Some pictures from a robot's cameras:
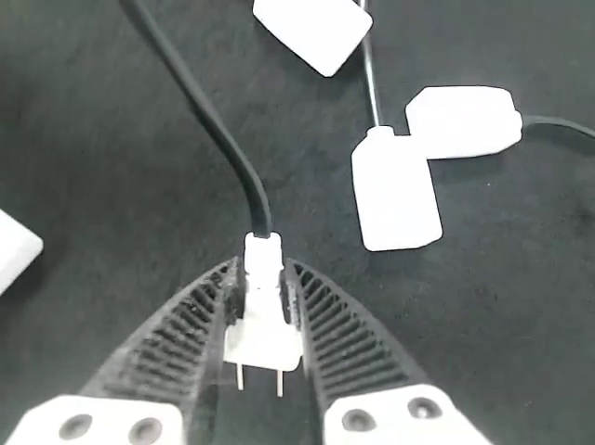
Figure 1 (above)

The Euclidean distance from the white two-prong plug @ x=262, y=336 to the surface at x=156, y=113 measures 117 millimetres.
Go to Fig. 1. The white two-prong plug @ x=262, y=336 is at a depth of 118 millimetres.
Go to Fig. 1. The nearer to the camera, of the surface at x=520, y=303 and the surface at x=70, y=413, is the surface at x=70, y=413.
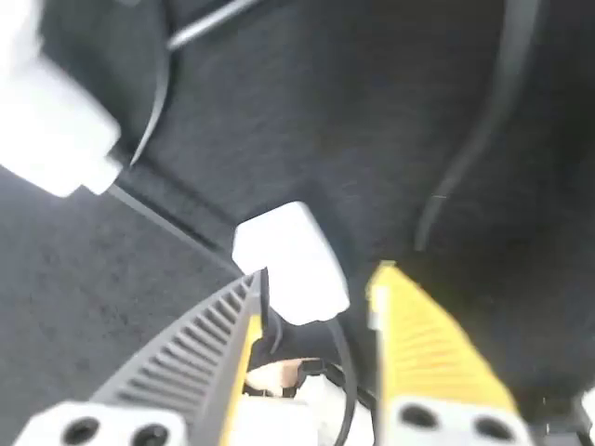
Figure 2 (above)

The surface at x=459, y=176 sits 158 millimetres from the camera.
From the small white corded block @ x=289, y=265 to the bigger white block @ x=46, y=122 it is 96 millimetres.
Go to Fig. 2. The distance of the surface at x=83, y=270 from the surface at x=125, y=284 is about 18 millimetres.
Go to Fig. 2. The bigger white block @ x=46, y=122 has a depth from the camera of 124 millimetres.
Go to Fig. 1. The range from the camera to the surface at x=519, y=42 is 233 millimetres.
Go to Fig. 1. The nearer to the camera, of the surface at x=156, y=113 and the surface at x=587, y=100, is the surface at x=156, y=113.
